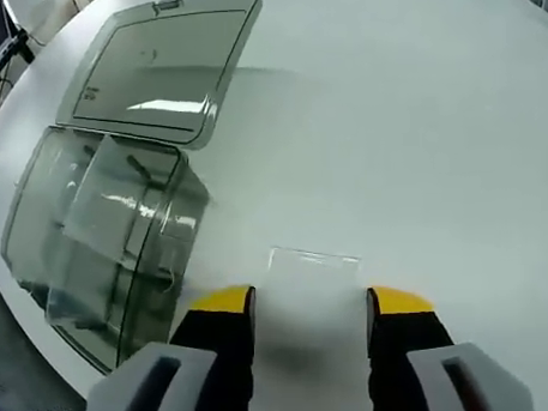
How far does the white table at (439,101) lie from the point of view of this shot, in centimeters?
16.2 cm

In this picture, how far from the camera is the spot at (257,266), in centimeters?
13.6 cm

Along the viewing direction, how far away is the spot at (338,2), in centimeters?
23.5 cm

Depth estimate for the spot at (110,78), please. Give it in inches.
6.0 in

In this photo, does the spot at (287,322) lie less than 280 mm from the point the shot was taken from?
yes

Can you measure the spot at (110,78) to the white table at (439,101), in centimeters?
26.9 cm

